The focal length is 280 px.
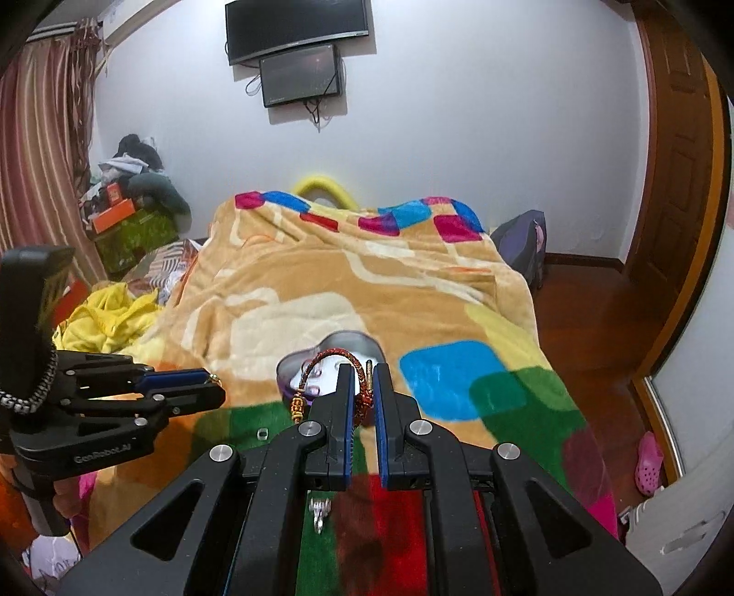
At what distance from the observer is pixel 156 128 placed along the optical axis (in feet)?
3.95

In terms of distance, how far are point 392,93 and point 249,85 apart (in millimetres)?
749

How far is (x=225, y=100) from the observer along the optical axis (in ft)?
3.71

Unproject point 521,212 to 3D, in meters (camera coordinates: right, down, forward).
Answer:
(0.918, -0.510, 1.336)

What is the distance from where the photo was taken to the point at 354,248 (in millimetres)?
633

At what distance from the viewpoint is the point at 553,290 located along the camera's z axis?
127.0 centimetres

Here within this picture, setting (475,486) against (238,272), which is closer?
(475,486)

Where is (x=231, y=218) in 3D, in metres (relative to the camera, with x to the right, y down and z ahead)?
(-0.344, -0.230, 0.696)

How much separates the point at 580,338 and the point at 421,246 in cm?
95.8

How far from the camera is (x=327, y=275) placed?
40.2 cm

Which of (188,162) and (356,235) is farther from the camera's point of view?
(188,162)

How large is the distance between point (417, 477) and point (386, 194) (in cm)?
147.5

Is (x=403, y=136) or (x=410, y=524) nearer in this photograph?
(x=410, y=524)

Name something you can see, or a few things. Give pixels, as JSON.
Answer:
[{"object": "red braided bracelet", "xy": [364, 392]}]

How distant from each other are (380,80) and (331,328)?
130.8 centimetres

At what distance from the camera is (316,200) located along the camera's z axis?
56.69 inches

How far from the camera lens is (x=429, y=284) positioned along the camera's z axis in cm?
41.3

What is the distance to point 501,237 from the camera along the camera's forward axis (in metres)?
1.29
